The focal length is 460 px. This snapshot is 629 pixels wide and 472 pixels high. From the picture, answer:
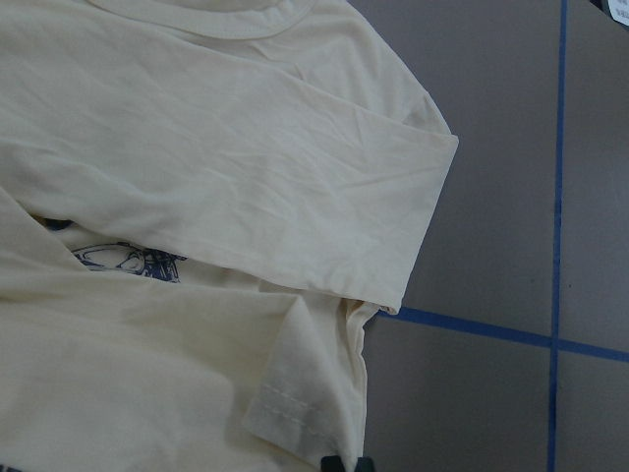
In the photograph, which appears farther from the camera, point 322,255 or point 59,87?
point 322,255

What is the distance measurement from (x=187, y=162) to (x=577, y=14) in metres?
0.49

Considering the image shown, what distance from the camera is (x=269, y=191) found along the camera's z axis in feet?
0.94

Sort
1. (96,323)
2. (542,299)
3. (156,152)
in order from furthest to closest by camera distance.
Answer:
(542,299), (156,152), (96,323)

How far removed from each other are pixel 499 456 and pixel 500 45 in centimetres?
36.3

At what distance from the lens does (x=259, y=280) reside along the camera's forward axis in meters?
0.27

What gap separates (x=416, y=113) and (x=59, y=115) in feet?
0.81

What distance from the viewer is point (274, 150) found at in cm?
29.2

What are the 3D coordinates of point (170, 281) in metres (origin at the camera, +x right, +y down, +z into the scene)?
(-0.079, 0.024, 0.251)

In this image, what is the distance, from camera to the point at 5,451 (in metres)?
0.20

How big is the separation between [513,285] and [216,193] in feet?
0.89

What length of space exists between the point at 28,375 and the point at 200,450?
89mm

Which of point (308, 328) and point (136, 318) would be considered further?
point (136, 318)

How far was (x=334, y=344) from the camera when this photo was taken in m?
0.30

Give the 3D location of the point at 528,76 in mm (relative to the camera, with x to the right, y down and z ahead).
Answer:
(209, -159, 448)

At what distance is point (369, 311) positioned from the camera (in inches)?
11.94

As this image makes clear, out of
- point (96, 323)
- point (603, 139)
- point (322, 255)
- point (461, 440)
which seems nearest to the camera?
point (96, 323)

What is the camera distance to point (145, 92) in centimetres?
25.9

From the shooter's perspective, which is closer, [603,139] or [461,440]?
[461,440]

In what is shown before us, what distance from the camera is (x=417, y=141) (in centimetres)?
35.2

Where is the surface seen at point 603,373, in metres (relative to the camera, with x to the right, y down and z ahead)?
(0.282, 0.131, 0.445)

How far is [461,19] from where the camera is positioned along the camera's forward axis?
408 mm

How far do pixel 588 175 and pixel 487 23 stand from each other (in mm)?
190
